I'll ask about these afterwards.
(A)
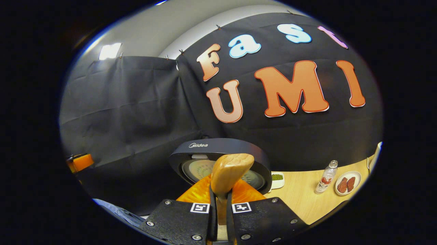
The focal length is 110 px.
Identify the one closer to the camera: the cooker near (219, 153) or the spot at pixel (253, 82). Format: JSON {"answer": "cooker near (219, 153)"}
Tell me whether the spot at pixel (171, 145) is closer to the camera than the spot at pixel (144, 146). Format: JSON {"answer": false}
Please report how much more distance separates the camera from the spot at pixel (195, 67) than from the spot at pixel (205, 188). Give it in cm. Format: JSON {"answer_cm": 68.7}
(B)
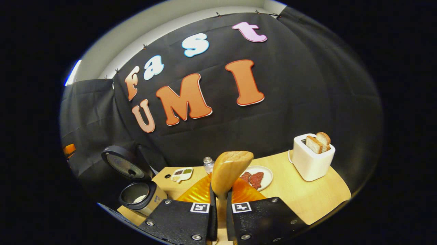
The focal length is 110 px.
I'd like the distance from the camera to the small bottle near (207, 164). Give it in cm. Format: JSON {"answer_cm": 45.3}
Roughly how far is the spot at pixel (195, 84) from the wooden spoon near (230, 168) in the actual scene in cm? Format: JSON {"answer_cm": 61.9}
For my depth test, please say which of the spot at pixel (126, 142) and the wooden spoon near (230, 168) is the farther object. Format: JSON {"answer": "spot at pixel (126, 142)"}
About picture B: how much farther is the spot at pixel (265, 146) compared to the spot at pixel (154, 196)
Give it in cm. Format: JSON {"answer_cm": 31.5}
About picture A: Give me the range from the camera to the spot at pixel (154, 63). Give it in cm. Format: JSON {"answer_cm": 76.6}
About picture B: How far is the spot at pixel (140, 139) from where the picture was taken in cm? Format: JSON {"answer_cm": 83.5}
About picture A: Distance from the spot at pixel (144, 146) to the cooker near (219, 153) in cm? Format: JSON {"answer_cm": 71.0}
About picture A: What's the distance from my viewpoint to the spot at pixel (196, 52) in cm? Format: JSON {"answer_cm": 73.4}
